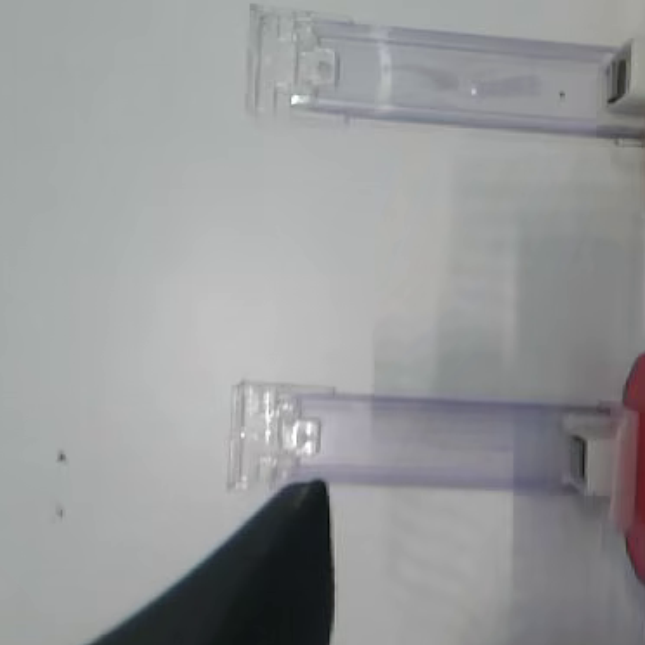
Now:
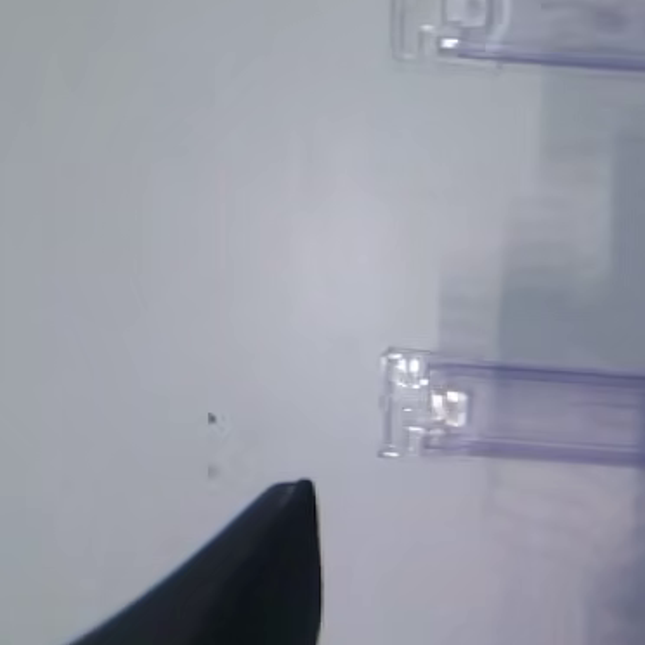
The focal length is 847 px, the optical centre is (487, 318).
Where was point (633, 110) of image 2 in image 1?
[467, 161]
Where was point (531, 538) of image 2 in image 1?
[379, 562]
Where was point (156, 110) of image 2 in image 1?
[15, 154]
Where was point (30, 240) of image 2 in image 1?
out of view
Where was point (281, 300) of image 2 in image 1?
[134, 335]
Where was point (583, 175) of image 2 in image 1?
[423, 219]
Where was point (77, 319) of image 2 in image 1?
out of view
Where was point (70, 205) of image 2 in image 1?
out of view
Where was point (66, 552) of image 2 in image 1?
out of view
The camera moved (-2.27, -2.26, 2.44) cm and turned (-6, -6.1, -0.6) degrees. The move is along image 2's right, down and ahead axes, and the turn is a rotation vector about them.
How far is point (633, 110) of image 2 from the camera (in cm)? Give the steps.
Match in image 1: (467, 161)
Lens distortion: small
Without the rotation = (467, 161) rotated by (6, 6.1, 0.6) degrees = (560, 67)
Disparity in x = 560 - 633 = -73 px
Pixels from centre = 560 - 487 = 73 px
Depth = (focal length * move right - pixels from centre * move ahead) / disparity = (847 * (-2.27) - 73 * 2.44) / (-73) = (-1922.69 - 178.12) / (-73) = -2100.81 / (-73) = 28.8 cm
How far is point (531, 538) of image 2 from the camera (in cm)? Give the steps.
Match in image 1: (379, 562)
Lens distortion: small
Without the rotation = (379, 562) rotated by (6, 6.1, 0.6) degrees = (469, 466)
Disparity in y = 466 - 538 = -72 px
Pixels from centre = 466 - 318 = 148 px
Depth = (focal length * move down - pixels from centre * move ahead) / disparity = (847 * (-2.26) - 148 * 2.44) / (-72) = (-1914.22 - 361.12) / (-72) = -2275.34 / (-72) = 31.6 cm
